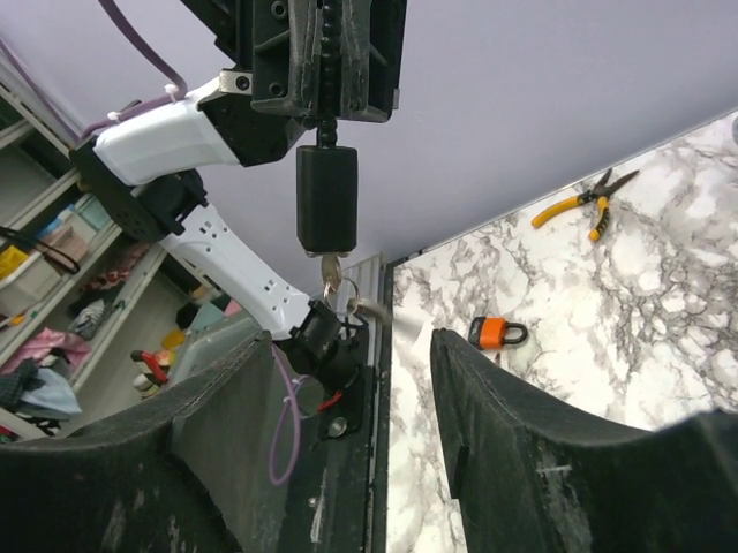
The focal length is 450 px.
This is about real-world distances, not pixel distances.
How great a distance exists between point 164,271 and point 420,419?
2894 mm

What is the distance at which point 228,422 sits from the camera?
0.101 m

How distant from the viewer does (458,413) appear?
0.102 meters

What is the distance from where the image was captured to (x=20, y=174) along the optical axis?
2.262 metres

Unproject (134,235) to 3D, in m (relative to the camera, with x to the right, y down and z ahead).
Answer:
(-0.267, -0.050, 0.504)

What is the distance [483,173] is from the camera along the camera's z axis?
77.6cm

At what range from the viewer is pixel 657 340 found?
46.8cm

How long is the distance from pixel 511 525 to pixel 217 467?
60mm

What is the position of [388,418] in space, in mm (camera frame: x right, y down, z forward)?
(21, 185, 601)

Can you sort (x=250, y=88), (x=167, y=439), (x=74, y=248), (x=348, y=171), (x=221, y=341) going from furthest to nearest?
(x=74, y=248), (x=221, y=341), (x=250, y=88), (x=348, y=171), (x=167, y=439)

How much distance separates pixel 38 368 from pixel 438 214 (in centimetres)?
186.3

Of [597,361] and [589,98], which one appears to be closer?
[597,361]

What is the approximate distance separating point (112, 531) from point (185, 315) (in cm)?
321.5

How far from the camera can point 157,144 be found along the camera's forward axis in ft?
1.280

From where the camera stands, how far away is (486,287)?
670mm

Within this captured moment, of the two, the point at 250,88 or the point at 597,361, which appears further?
the point at 597,361

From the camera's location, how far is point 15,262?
1964mm

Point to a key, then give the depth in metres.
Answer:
(332, 277), 0.149 metres
